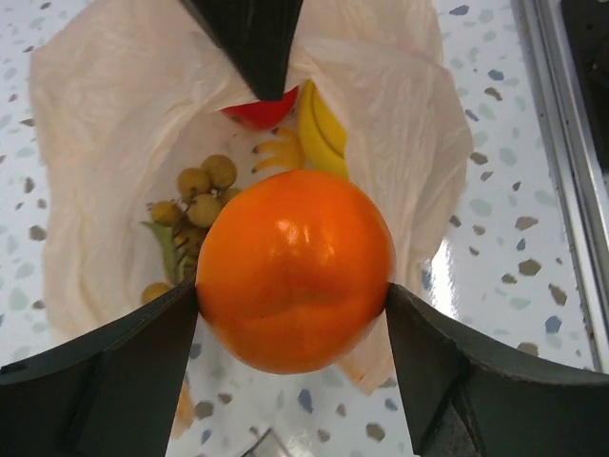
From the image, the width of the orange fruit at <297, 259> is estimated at 3.0 in.
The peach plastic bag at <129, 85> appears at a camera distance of 9.4 in.
